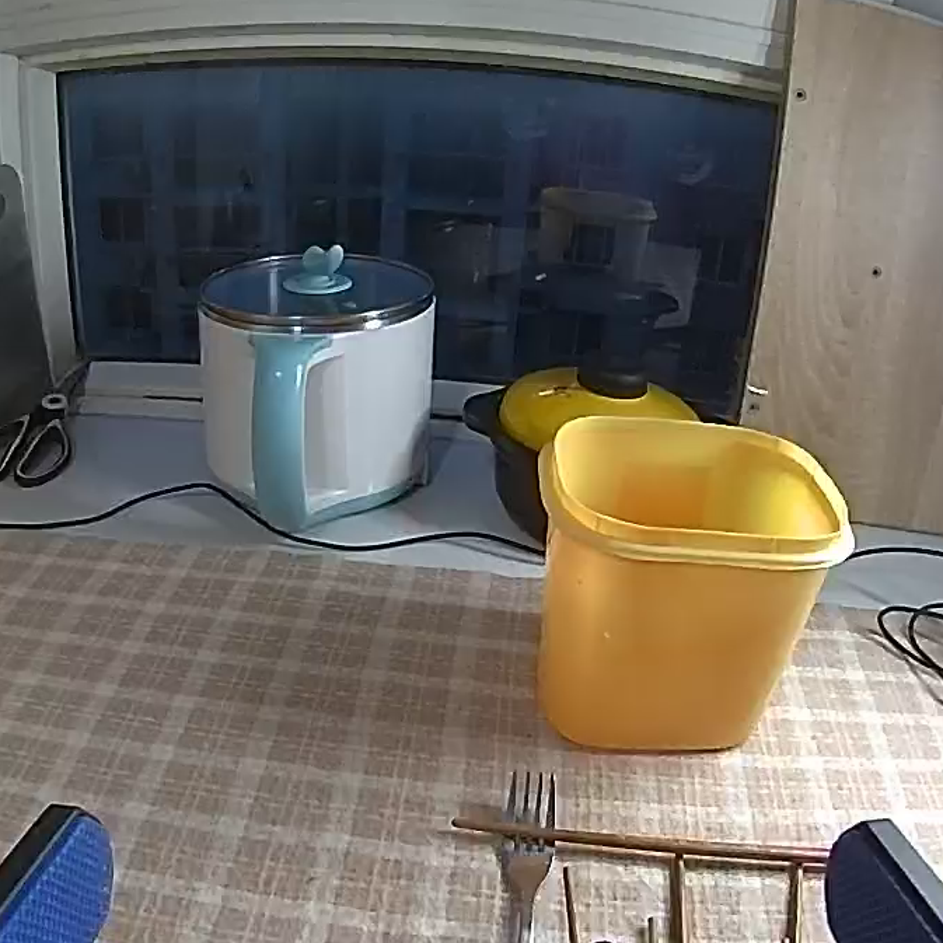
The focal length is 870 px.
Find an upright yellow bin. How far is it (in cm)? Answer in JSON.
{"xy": [676, 589], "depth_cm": 37.0}
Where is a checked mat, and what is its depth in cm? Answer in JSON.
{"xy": [248, 743], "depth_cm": 45.6}
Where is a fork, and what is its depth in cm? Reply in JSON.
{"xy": [524, 925], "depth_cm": 37.4}
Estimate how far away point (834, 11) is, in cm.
47.4
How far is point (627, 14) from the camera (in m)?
0.517
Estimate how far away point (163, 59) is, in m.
0.582
